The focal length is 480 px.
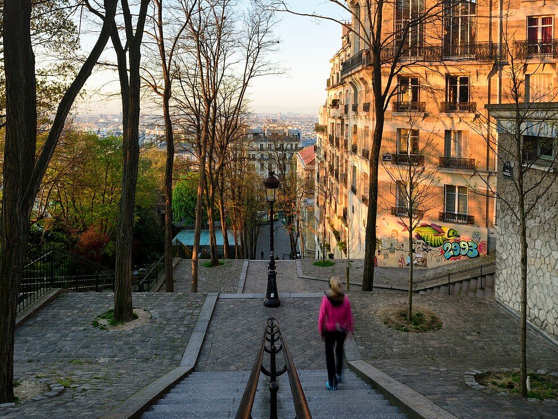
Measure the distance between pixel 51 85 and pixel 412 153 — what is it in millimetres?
17363

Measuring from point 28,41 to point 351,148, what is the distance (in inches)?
1032

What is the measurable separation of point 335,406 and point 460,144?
20.6 meters

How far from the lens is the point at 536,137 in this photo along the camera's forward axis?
10.8 m

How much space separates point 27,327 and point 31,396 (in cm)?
477

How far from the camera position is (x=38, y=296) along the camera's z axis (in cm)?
1254

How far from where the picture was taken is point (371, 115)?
27.1 m

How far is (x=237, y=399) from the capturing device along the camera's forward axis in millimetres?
6200

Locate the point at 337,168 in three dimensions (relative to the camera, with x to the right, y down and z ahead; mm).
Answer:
(4599, -3219, 37653)

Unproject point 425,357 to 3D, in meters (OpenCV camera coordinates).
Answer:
(2.94, 2.95, 9.53)

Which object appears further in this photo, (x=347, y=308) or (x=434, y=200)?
(x=434, y=200)

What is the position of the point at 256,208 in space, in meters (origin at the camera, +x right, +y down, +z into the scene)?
(-2.07, -0.13, 44.76)

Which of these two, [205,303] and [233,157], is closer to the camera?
[205,303]

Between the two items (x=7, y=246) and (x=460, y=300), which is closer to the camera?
(x=7, y=246)

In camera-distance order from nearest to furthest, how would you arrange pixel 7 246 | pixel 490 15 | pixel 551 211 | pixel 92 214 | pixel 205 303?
pixel 7 246
pixel 551 211
pixel 205 303
pixel 490 15
pixel 92 214

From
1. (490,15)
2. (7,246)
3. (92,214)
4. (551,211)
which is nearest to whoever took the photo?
(7,246)

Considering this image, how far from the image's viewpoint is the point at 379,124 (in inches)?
564

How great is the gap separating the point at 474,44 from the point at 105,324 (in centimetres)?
2110

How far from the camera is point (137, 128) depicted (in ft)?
37.9

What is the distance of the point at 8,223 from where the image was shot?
6679 millimetres

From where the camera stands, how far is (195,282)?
18802 mm

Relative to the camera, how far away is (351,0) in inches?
1084

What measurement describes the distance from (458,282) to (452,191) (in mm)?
6532
